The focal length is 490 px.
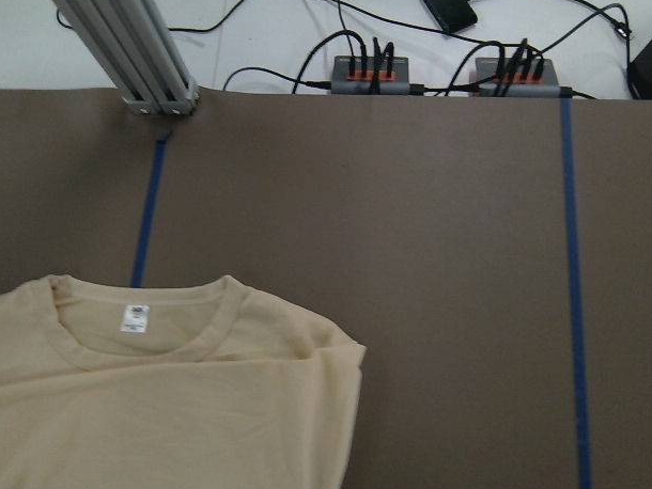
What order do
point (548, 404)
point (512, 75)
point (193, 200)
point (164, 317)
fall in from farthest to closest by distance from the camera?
point (512, 75) → point (193, 200) → point (164, 317) → point (548, 404)

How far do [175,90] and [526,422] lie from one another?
429 millimetres

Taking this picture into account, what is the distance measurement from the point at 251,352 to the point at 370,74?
364 millimetres

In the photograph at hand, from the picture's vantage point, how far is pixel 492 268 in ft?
1.48

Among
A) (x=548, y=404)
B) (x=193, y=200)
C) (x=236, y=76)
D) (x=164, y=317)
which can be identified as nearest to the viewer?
(x=548, y=404)

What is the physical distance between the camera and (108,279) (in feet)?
1.51

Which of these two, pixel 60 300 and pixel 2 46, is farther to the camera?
pixel 2 46

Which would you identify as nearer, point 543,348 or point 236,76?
point 543,348

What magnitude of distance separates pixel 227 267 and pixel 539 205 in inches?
11.72

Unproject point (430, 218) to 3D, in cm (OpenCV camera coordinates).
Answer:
(9.8, -2.5, 46.5)

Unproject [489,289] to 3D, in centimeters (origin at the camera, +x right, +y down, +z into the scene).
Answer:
(14.6, 4.1, 44.4)

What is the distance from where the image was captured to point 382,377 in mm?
429

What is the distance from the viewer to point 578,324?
0.43 meters

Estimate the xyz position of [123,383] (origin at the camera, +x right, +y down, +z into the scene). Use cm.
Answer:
(-17.8, 12.3, 43.4)

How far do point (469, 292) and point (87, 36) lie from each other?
388 mm

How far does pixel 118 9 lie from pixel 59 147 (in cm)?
19.3

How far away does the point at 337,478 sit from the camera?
0.40 meters

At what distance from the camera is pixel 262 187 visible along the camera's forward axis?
48.1 cm

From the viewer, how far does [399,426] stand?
1.369 feet

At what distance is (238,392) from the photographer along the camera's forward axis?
16.92 inches

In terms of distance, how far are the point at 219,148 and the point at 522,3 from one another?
0.46 meters

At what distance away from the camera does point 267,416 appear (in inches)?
16.69

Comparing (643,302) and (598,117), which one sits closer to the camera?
(643,302)
